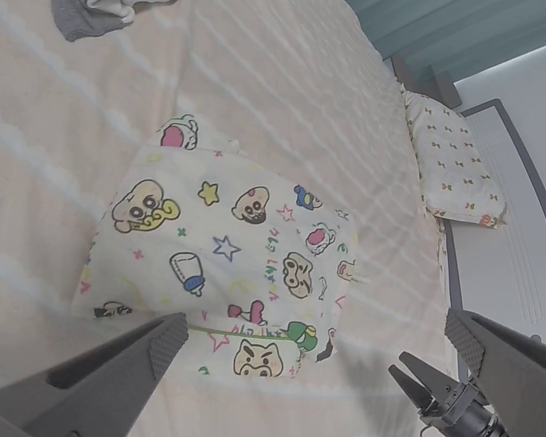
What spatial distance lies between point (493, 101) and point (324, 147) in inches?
53.10

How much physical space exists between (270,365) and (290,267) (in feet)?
0.33

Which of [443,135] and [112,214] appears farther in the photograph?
[443,135]

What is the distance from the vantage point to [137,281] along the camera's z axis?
0.641 feet

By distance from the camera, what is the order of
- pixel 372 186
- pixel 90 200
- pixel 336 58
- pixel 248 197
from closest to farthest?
pixel 90 200 → pixel 248 197 → pixel 372 186 → pixel 336 58

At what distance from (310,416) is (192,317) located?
0.21 m

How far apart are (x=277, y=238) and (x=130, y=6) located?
296 millimetres

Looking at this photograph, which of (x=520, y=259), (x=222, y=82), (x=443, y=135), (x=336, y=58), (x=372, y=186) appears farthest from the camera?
(x=443, y=135)

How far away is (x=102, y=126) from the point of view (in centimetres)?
22.5

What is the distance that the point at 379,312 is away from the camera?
497 mm

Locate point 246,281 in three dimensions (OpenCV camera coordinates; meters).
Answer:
(-0.023, 0.054, 0.241)

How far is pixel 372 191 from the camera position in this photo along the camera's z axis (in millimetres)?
601

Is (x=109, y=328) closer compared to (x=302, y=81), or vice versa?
(x=109, y=328)

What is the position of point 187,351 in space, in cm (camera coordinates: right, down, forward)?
(-7.1, 10.9, 22.1)

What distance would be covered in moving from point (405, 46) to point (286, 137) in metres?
1.49

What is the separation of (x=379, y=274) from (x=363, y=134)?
346 mm

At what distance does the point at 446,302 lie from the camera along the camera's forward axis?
81.6cm

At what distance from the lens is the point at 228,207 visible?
0.870ft

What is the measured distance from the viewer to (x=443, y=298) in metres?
0.80

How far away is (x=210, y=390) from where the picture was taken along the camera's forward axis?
24.3cm

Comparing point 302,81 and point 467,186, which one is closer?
point 302,81

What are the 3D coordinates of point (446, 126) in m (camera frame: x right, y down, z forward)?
(0.774, -0.402, 1.063)

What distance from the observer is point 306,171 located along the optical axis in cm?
42.9
